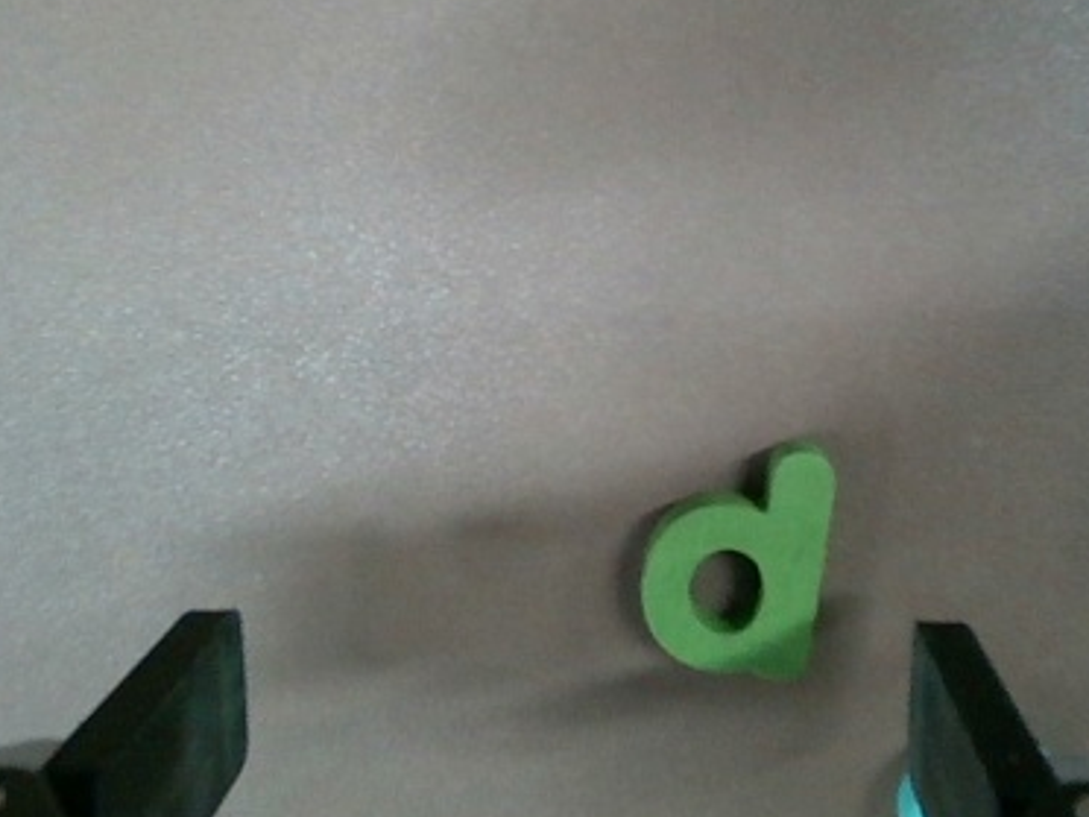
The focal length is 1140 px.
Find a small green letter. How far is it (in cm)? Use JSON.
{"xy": [780, 534], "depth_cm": 15.6}
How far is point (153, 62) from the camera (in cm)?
16.3
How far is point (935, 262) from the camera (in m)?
0.16
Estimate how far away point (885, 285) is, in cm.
16.1
